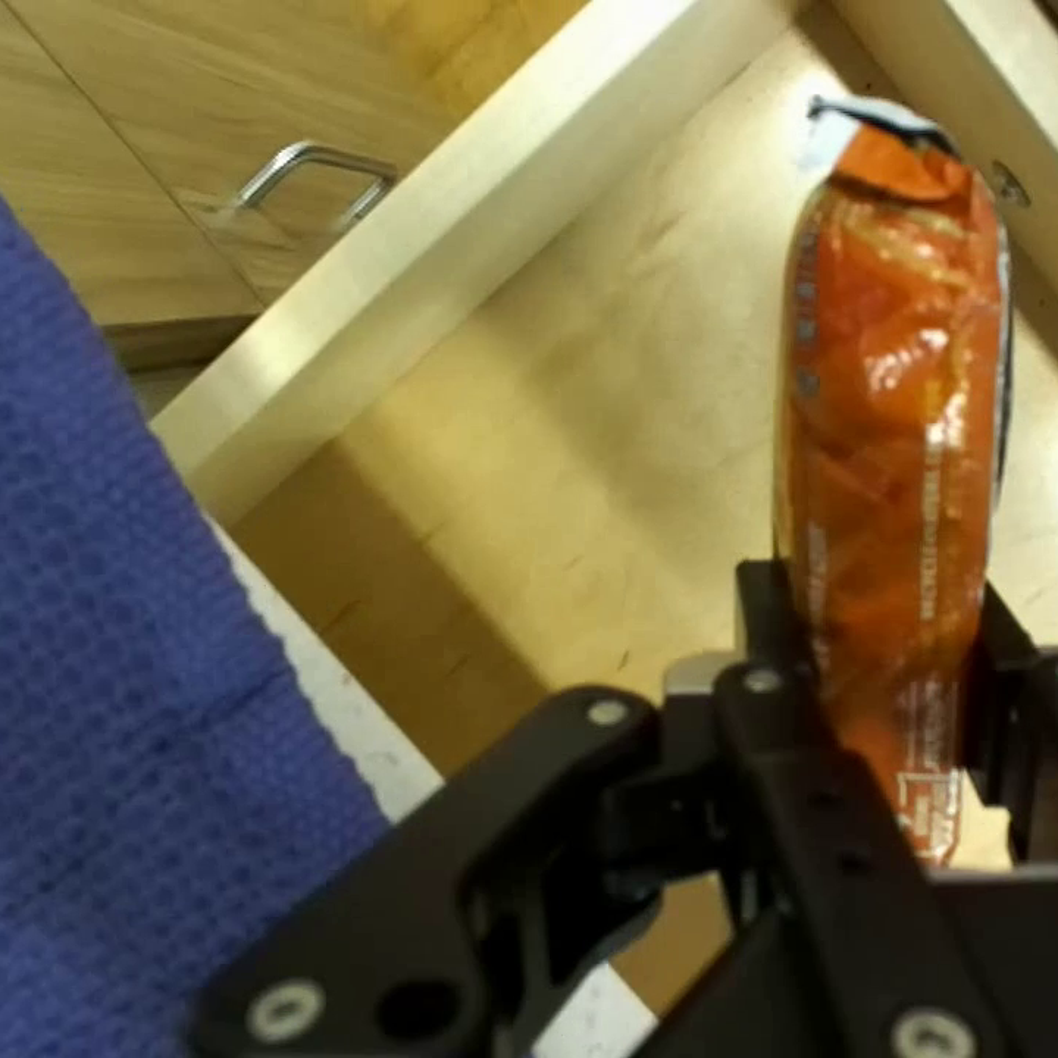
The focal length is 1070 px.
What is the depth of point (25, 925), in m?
0.166
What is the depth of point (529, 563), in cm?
31.3
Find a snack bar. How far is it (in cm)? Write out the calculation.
Pixel: (891, 384)
Edges: (777, 474), (998, 488)
Size in the image = √((998 − 777)² + (488 − 474)²) = 221 px
Actual size ≈ 2.8 cm
Distance = focal length × actual size / size in the image = 1070 × 2.8 / 221 = 13.6 cm
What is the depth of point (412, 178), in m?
0.203
